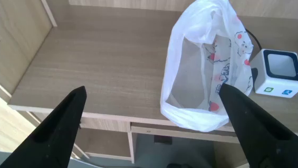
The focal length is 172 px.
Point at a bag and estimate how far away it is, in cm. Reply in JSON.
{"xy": [199, 63], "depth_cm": 51.2}
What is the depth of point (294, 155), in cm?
6.9
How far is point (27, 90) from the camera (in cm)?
45.5
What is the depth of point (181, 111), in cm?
33.7
